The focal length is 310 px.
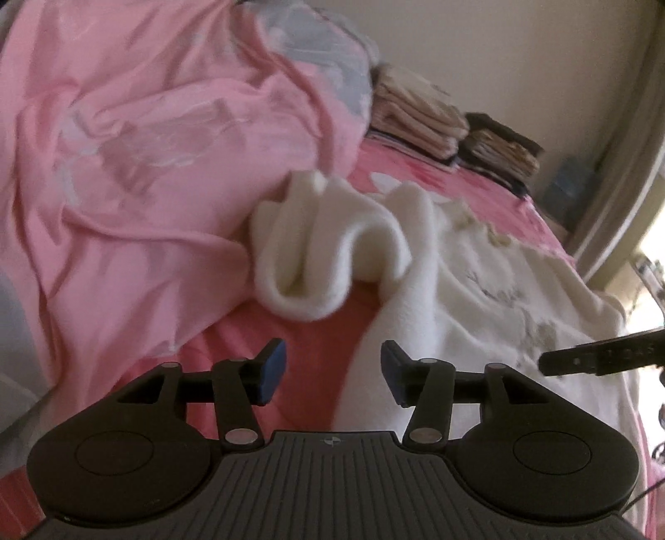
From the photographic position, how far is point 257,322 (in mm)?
226

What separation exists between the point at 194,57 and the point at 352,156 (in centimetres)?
29.8

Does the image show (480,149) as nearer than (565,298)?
No

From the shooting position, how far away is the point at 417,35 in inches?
46.19

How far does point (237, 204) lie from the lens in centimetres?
25.6

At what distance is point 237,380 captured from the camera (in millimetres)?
83

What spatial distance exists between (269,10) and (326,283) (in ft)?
1.50

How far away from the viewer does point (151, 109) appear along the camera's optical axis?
205 millimetres

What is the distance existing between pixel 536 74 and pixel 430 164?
1179 mm

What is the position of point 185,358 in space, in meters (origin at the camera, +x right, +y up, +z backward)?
(-0.101, -0.059, -0.186)

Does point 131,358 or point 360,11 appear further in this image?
point 360,11

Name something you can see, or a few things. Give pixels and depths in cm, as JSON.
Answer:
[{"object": "rumpled pink quilt", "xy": [124, 165], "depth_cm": 17.7}]

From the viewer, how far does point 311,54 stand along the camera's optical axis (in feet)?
1.39

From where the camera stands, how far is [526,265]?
451mm

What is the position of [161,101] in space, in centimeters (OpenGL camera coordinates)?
(-15.5, 15.0, -21.4)

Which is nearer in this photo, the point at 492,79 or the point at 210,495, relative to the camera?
the point at 210,495

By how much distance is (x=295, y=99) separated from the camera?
36.5cm

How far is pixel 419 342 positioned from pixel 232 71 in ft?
1.17
